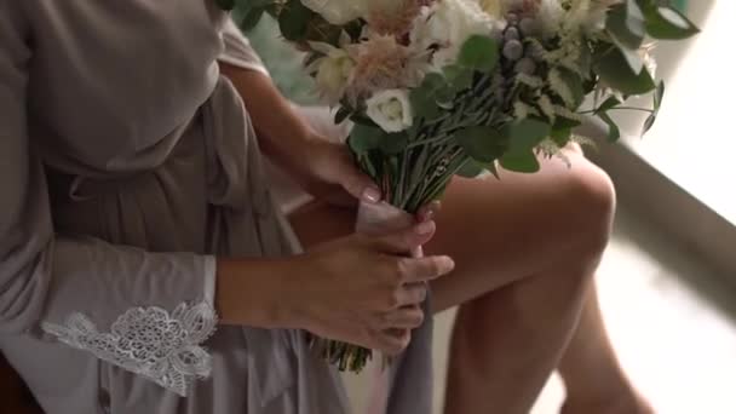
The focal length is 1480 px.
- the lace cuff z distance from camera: 1.31 metres
